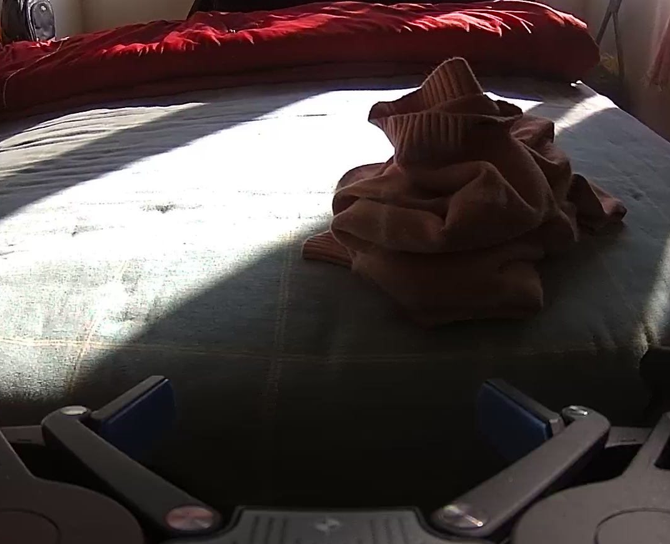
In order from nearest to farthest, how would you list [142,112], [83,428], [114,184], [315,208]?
[83,428]
[315,208]
[114,184]
[142,112]

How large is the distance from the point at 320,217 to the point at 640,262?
13.50 inches

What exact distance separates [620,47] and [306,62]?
6.917ft

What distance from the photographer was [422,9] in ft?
4.015

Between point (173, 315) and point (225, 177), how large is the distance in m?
0.258

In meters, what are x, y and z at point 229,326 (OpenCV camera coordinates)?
(-0.080, 0.041, 0.348)

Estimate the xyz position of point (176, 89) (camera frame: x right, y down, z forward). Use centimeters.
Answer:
(-36.1, -41.7, 96.8)

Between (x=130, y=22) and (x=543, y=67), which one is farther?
(x=130, y=22)

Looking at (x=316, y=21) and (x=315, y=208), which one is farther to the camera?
(x=316, y=21)

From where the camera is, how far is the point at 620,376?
0.322 metres

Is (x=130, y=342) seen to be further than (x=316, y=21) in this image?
No

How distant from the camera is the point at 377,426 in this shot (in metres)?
0.302

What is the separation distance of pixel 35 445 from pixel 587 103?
1122 millimetres

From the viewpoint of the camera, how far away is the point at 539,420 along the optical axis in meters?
0.098

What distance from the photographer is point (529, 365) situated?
324 millimetres

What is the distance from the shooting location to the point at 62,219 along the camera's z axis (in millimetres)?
488

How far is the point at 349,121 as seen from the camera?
2.375ft

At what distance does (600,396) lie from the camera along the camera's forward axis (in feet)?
1.043

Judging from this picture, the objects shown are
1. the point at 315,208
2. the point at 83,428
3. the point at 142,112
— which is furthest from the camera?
the point at 142,112

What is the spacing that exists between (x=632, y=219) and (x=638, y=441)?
513 mm

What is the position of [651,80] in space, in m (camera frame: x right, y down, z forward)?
(1.547, -0.930, 1.747)

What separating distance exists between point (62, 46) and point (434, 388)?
141.5 cm

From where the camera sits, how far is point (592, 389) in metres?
0.319
